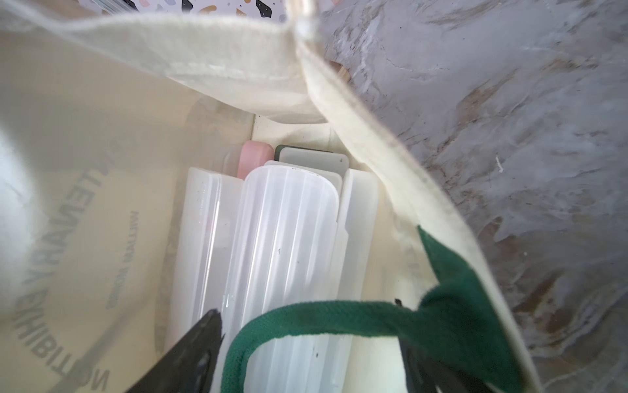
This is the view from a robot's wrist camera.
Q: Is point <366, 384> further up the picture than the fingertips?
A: No
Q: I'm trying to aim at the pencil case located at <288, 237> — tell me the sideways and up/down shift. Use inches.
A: Left by 0.6 inches / up by 0.0 inches
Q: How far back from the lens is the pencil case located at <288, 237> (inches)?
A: 5.6 inches
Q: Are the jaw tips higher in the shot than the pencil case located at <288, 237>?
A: No
